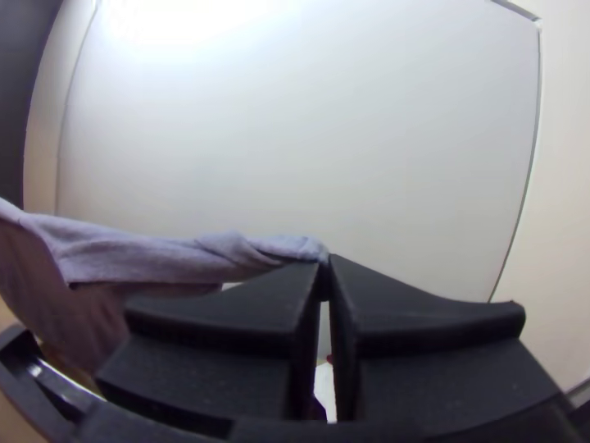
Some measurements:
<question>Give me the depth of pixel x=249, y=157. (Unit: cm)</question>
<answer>77.5 centimetres.</answer>
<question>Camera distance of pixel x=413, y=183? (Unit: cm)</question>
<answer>69.9 centimetres.</answer>
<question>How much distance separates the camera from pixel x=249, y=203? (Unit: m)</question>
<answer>0.805 metres.</answer>
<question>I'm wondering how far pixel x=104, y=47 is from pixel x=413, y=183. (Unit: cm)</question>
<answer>129.6 centimetres.</answer>
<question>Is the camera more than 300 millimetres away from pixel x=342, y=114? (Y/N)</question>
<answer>Y.</answer>
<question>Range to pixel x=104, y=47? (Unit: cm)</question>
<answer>80.8 centimetres.</answer>
